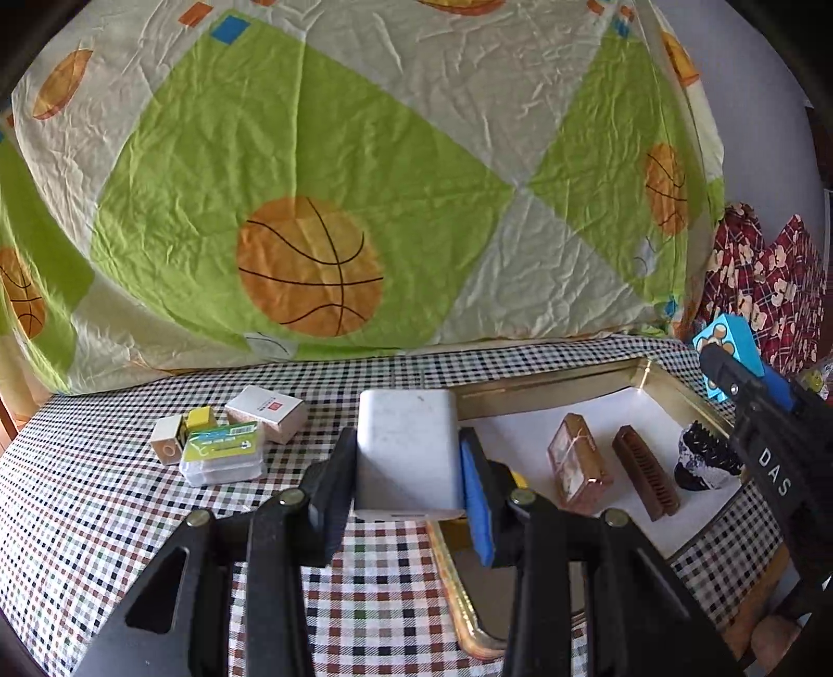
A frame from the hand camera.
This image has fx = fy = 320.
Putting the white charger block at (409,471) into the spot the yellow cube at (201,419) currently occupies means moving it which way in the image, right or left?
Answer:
left
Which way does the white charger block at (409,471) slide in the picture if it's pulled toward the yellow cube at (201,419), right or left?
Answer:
left
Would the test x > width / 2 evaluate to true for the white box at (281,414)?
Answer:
no
